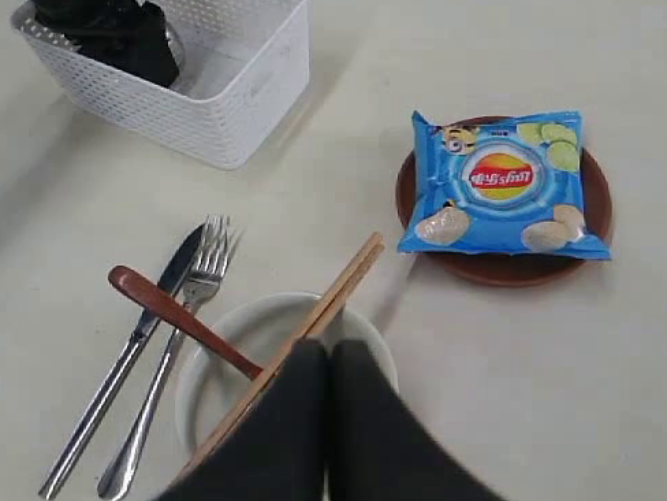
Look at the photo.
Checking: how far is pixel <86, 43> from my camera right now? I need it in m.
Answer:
0.523 m.
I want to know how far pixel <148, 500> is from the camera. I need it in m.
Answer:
0.417 m.
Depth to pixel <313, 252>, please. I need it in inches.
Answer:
19.7 in.
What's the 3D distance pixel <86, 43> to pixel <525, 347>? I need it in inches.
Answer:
15.7 in.
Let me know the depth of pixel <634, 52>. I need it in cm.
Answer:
57.5 cm.
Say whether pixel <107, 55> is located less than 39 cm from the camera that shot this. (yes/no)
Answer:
No.
